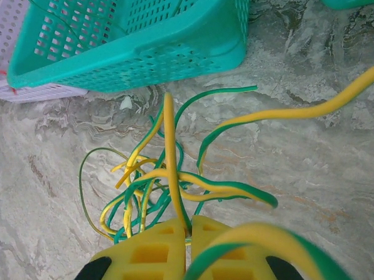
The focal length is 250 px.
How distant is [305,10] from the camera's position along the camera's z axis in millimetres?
205

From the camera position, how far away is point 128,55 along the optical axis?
0.150 meters

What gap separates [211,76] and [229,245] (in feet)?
0.637

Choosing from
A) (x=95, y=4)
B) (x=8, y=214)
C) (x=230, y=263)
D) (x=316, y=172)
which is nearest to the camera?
(x=230, y=263)

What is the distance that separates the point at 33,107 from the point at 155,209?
362 millimetres

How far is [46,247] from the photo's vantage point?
0.313 meters

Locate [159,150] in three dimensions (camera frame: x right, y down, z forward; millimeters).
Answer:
(-28, 10, 252)

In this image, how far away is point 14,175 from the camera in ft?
1.365

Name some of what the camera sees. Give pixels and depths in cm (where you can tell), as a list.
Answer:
- blurred yellow-green wire [278,243]
- grey marbled tabletop [310,175]: 17.1 cm
- yellow wire [170,149]

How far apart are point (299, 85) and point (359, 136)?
0.056m

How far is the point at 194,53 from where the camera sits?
18.3 cm

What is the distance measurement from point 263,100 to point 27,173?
384 mm

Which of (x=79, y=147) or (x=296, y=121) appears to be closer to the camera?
(x=296, y=121)

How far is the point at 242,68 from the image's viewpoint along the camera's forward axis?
0.224 m

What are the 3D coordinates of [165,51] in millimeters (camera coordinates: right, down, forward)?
(-16, -64, 175)

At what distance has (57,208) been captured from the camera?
12.70 inches

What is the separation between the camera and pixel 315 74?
0.186 meters

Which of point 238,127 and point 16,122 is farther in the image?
point 16,122
